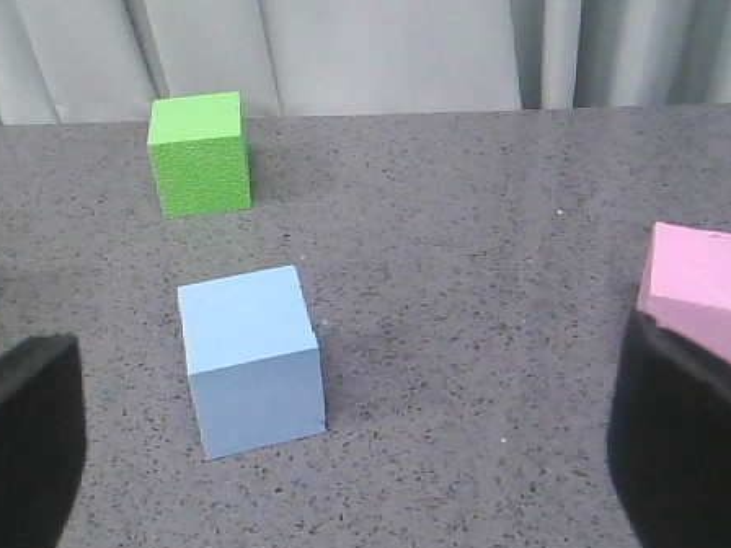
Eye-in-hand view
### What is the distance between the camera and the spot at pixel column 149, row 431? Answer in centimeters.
41 centimeters

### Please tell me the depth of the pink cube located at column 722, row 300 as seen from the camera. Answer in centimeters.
38 centimeters

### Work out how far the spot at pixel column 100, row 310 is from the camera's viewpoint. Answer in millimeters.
480 millimeters

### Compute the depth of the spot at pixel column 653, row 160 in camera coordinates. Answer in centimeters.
58 centimeters

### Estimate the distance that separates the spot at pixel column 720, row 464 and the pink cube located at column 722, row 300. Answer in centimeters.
33 centimeters

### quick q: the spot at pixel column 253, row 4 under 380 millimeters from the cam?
No

